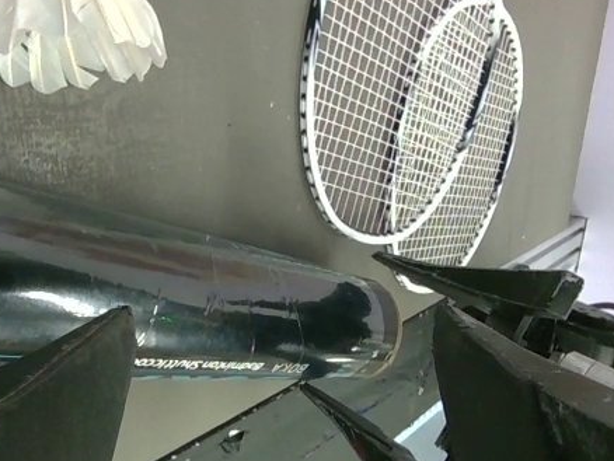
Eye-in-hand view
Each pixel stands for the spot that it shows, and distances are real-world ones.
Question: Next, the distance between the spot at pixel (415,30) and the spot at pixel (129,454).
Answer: That's roughly 32.3 centimeters.

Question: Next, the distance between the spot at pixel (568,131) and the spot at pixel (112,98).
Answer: That's roughly 59.3 centimeters.

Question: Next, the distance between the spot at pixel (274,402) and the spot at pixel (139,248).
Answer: That's roughly 20.3 centimeters.

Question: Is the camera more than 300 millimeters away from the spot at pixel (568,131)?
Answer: yes

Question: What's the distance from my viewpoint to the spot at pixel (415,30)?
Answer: The depth is 38.2 centimeters.

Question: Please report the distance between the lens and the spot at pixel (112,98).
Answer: The depth is 23.7 centimeters.

